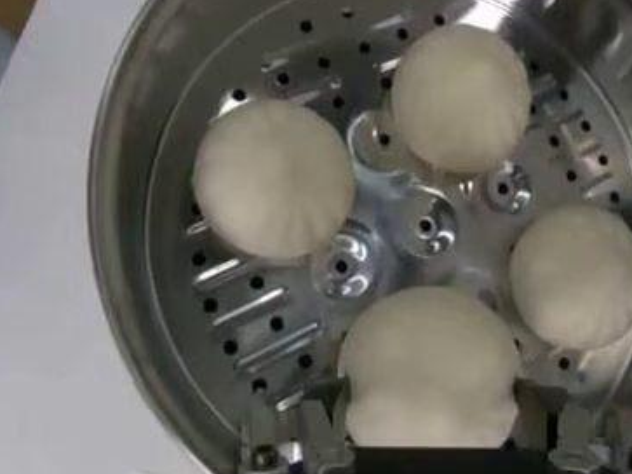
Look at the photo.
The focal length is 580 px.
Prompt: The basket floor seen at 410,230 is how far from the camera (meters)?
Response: 0.31

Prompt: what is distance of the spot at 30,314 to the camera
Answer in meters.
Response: 0.43

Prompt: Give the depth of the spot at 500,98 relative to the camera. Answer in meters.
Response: 0.29

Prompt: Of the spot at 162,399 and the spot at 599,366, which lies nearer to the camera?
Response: spot at 162,399

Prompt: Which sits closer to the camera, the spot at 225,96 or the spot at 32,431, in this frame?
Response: spot at 225,96

